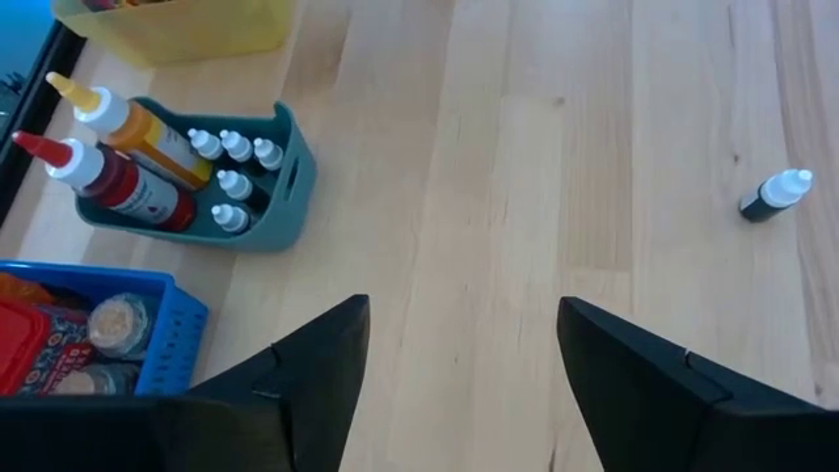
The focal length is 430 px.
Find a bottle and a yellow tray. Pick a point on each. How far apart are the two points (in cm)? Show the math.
Bottle: at (106, 177), depth ≈ 26.8 cm
Yellow tray: at (178, 30), depth ≈ 35.8 cm
Gap in the image plane ≈ 13.9 cm
Depth gap = 35.8 − 26.8 = 9.0 cm
Straight-line distance = √(gap in the image plane² + depth gap²) = √(13.9² + 9.0²) = 16.6 cm
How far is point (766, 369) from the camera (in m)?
0.239
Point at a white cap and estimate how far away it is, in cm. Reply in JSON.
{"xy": [231, 216], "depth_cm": 28.8}
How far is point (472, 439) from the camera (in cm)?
25.5
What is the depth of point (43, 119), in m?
0.403
